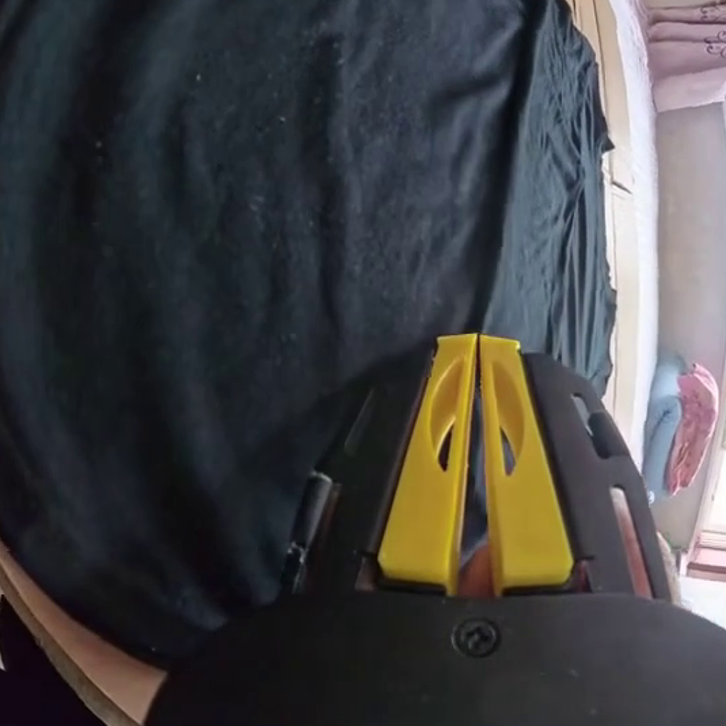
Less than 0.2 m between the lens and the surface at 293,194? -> Yes.
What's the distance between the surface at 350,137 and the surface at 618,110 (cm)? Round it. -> 83 cm.
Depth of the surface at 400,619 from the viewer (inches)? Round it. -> 2 in.
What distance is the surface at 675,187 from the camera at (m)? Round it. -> 1.45 m.
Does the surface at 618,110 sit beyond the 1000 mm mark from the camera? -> No.
